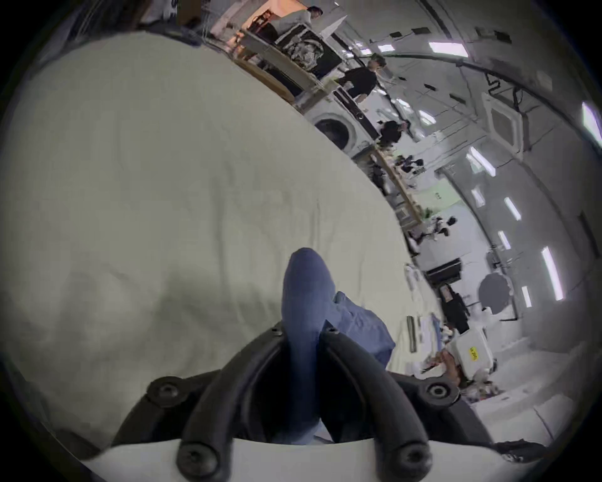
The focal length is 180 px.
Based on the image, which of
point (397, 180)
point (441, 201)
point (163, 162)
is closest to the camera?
point (163, 162)

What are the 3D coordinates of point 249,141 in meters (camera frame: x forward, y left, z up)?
(0.346, 0.115, 0.222)

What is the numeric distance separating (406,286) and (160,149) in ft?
3.290

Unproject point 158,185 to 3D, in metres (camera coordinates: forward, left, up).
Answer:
(0.173, 0.182, 0.071)

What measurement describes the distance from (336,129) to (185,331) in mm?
1633

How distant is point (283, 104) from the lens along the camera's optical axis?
2.187 feet

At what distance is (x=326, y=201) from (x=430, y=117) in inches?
348.74

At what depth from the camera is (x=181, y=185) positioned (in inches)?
7.82

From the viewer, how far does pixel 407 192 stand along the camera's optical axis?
1.908 m

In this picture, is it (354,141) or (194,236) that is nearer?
(194,236)

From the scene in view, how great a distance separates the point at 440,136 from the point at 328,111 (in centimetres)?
673.5

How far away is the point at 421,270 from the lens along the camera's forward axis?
168.65 inches

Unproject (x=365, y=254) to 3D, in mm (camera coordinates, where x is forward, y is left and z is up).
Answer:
(543, -204, -43)

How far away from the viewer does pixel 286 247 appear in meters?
0.307

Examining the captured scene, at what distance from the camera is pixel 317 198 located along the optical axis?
45.9cm

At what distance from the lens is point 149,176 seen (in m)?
0.164

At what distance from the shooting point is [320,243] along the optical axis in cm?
38.5

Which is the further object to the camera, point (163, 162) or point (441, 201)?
point (441, 201)

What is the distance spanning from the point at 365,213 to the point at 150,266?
29.05 inches

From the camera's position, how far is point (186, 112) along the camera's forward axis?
9.20 inches

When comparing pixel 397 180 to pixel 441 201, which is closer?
pixel 397 180

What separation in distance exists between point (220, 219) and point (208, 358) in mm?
178

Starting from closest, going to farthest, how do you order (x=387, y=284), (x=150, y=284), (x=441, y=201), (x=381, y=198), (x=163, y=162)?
(x=150, y=284) < (x=163, y=162) < (x=387, y=284) < (x=381, y=198) < (x=441, y=201)
